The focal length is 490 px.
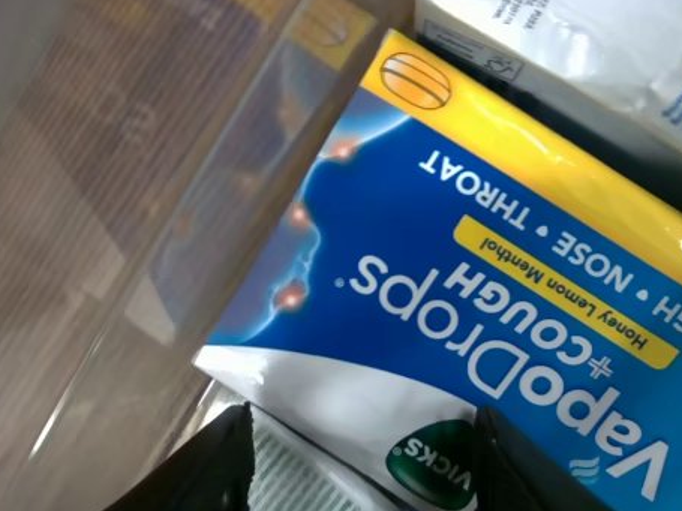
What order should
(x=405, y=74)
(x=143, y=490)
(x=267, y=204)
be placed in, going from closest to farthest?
1. (x=143, y=490)
2. (x=405, y=74)
3. (x=267, y=204)

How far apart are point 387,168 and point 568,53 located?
36 mm

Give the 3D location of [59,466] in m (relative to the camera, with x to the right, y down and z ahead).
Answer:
(-0.086, 0.064, 0.151)

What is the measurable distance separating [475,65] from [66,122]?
0.116 m

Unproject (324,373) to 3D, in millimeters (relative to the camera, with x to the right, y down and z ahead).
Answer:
(-3, 23, 96)

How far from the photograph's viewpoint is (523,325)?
0.088 metres

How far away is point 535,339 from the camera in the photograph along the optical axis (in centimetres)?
8.8

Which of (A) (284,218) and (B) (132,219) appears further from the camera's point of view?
(B) (132,219)

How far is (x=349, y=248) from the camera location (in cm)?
9.3

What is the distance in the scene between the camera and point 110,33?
13.8cm

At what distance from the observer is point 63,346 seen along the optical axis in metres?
0.148

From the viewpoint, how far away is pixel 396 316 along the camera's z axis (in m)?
0.092

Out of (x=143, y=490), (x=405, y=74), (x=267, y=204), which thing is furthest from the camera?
(x=267, y=204)

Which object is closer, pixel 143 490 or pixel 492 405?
pixel 143 490

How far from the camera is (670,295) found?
0.083 m

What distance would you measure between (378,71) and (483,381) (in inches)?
2.41

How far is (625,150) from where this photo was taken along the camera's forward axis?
0.282 feet

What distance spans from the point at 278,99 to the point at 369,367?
0.077 meters

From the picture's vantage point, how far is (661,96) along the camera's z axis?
3.04 inches

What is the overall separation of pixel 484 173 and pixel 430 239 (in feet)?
0.051

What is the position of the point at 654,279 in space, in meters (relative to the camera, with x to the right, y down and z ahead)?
(0.056, 0.004, 0.084)

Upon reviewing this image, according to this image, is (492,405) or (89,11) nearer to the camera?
(492,405)

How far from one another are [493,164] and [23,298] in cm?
14.0
